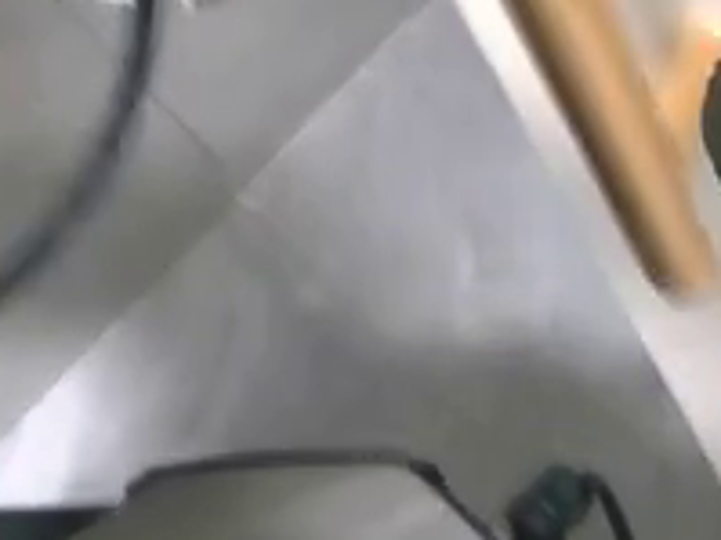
The distance between the lens and point [523, 248] is 84 cm.
The difference in camera distance, point [288, 38] minus point [407, 509], is 33 cm.
Point [179, 411] appears at a camera distance of 92 cm.
The distance from the camera to point [501, 422] is 81 cm.
In camera coordinates, point [186, 30] has a depth of 82 cm.
The z-distance from the camera to point [353, 27] is 91 cm.
The vector from point [353, 27] to point [186, 30] has a length of 15 cm.
